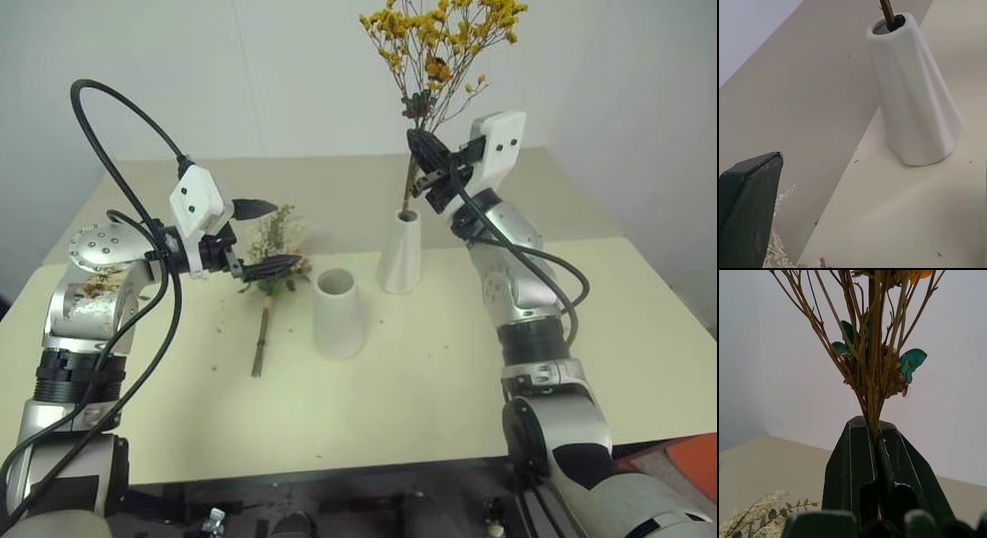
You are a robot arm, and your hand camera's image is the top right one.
Between the vase at column 911, row 92 and the surface at column 834, row 181, the more distant from the lens is the surface at column 834, row 181.
Of the surface at column 734, row 216 and the surface at column 880, row 264, the one sitting further away is the surface at column 880, row 264.
The estimated depth of the surface at column 964, row 266 from the camera is 24.9 centimeters.
The z-distance from the camera to the surface at column 810, row 218 is 34.8 centimeters.
